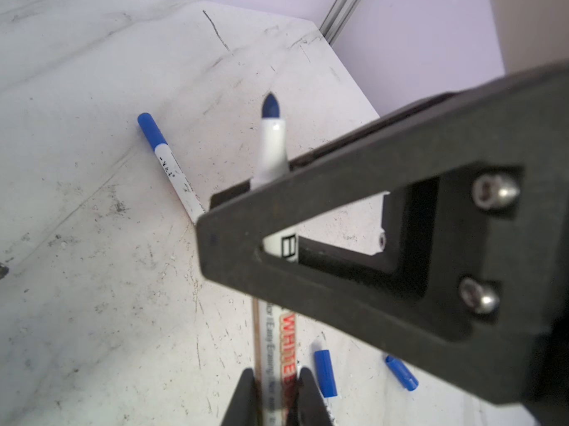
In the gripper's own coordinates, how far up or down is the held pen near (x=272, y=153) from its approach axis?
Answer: 2.8 inches up
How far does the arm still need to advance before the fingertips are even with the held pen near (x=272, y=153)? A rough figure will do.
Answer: About 1 centimetre
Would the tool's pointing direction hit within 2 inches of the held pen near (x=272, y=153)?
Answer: No
